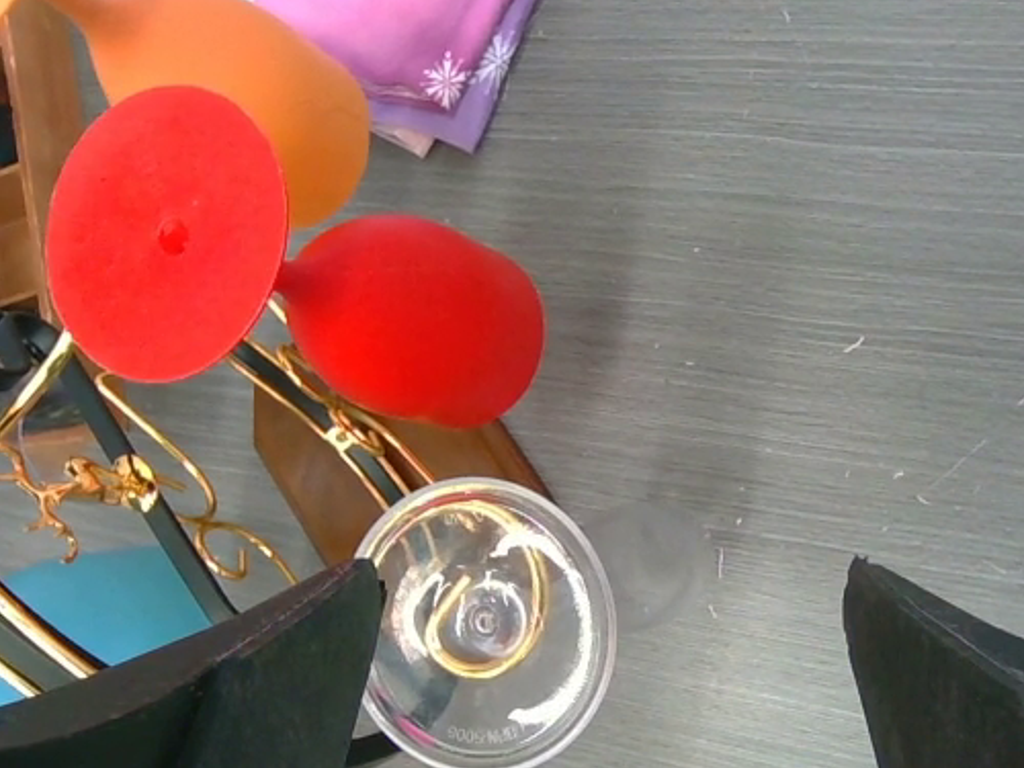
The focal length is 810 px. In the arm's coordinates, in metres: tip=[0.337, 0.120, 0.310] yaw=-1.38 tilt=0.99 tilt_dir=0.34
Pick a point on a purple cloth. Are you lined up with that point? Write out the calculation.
Purple cloth: pixel (463, 125)
Going straight down, the gripper lands at: (738, 569)
Error right in the image ~ -0.151 m
Error up in the image ~ 0.255 m
Image right, in the arm's axes = (cos(yaw), sin(yaw)) = (cos(-1.38), sin(-1.38)) = (0.190, -0.982)
Image up, in the arm's axes = (-sin(yaw), cos(yaw)) = (0.982, 0.190)
Move = error right * image right + error up * image up = -0.151 * (0.190, -0.982) + 0.255 * (0.982, 0.190) = (0.222, 0.197) m
Goal = tip + move = (0.337, 0.120) + (0.222, 0.197) = (0.559, 0.317) m
Distance to move = sqrt(0.222**2 + 0.197**2) = 0.297 m
Lined up (within 0.02 m)? 0.297 >= 0.02, so no
